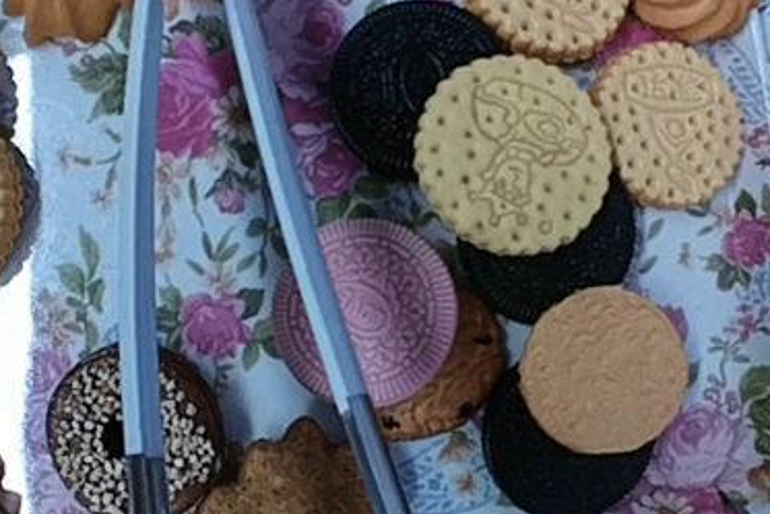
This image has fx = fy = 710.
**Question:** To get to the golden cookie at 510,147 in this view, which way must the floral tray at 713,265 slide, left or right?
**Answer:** Left.

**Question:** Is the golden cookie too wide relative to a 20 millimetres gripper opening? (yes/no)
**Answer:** Yes.

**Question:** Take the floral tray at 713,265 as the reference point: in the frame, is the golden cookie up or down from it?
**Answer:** Up.

